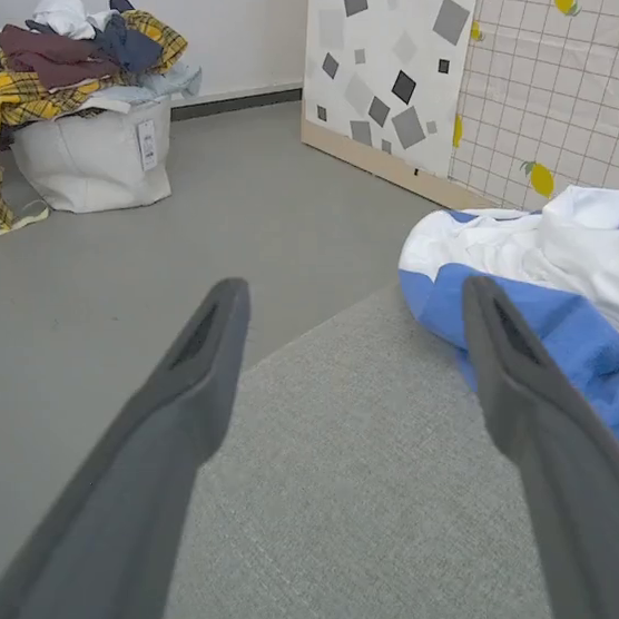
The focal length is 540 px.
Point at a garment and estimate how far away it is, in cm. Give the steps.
Location: (65, 60)
Opposite edges: (3, 51), (115, 76)
Size in the image = √((115 − 3)² + (76 − 51)²) = 115 px
Real size ≈ 22.1 cm
Distance from the camera = focal length × real size ÷ size in the image = 540 × 22.1 ÷ 115 = 103.8 cm
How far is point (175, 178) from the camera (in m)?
1.50
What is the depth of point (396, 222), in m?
1.32
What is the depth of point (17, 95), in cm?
106.8
